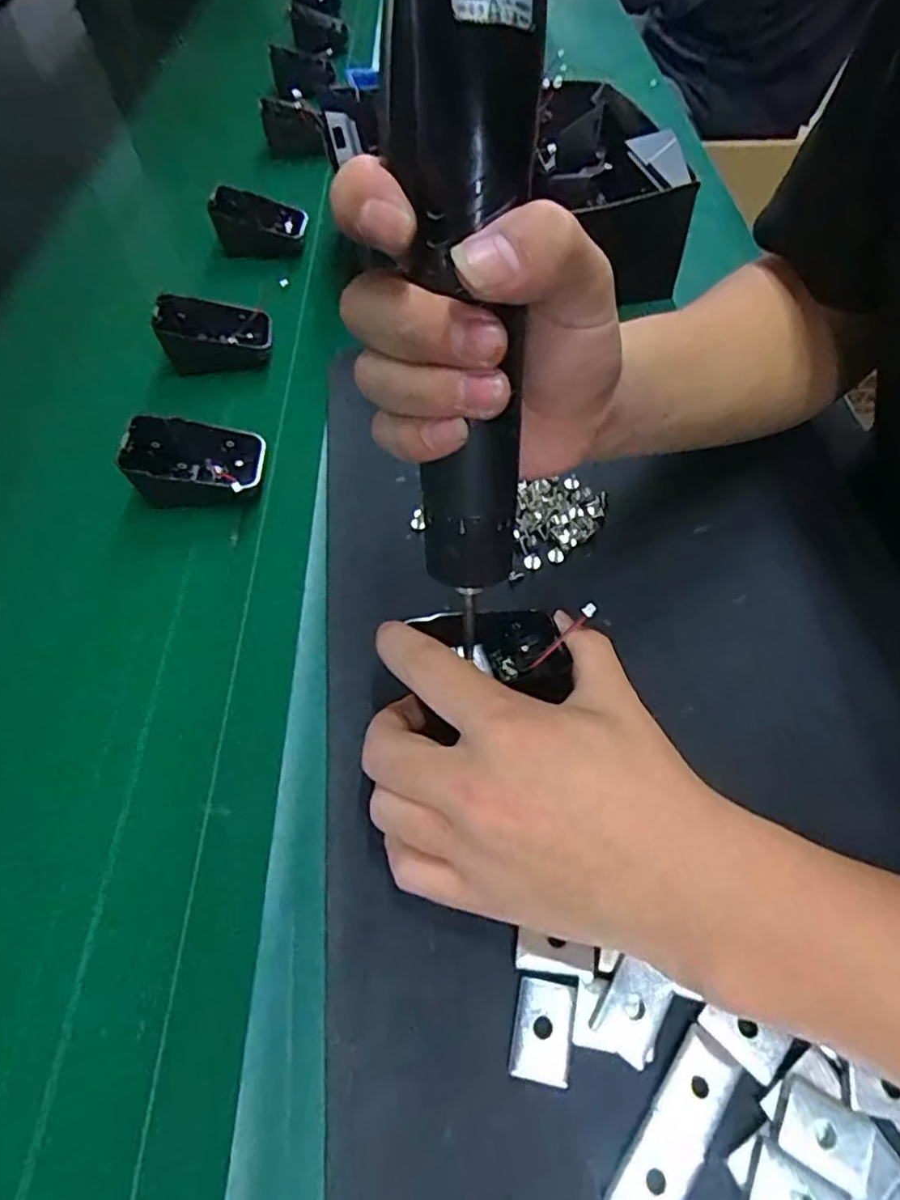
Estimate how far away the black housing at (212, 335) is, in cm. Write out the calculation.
Opposite edges: (152, 329), (272, 346)
Real size: about 8.1 cm
Size in pixels = sqrt((272 - 152)^2 + (346 - 329)^2) = 121 px
Focal length: about 630 px
Distance from the camera = focal length * real size / size in pixels = 630 * 8.1 / 121 = 42.2 cm
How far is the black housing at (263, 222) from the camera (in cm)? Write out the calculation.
Opposite edges: (207, 209), (305, 236)
Real size: about 8.1 cm
Size in pixels = sqrt((305 - 207)^2 + (236 - 209)^2) = 102 px
Distance from the camera = focal length * real size / size in pixels = 630 * 8.1 / 102 = 50.0 cm
